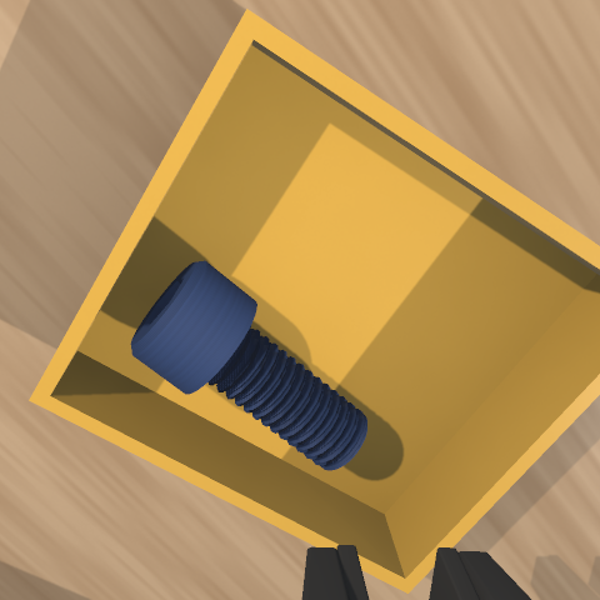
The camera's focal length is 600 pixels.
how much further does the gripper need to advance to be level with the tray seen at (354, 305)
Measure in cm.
~9.9cm

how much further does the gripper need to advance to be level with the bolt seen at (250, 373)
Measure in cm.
~7.6cm

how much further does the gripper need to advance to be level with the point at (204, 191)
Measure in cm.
~9.8cm

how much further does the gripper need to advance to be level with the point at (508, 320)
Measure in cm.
~9.9cm

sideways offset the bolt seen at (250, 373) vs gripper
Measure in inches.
left by 0.7in

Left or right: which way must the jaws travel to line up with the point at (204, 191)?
left

